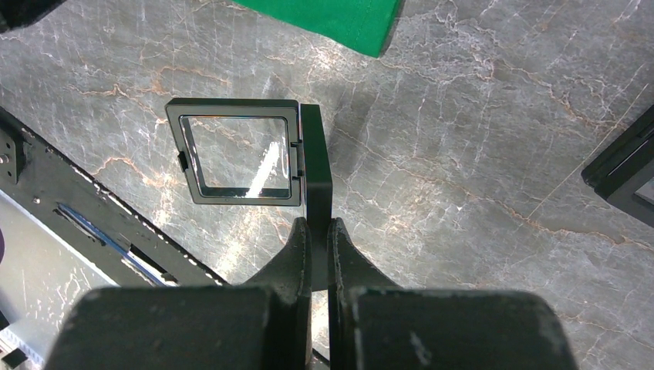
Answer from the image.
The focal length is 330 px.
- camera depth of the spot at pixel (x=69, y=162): 340 mm
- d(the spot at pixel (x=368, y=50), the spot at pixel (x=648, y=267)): 192 mm
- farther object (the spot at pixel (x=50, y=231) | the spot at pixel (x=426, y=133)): the spot at pixel (x=50, y=231)
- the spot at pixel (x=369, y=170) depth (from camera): 218 mm
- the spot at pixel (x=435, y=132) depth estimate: 193 mm
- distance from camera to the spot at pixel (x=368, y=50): 187 mm
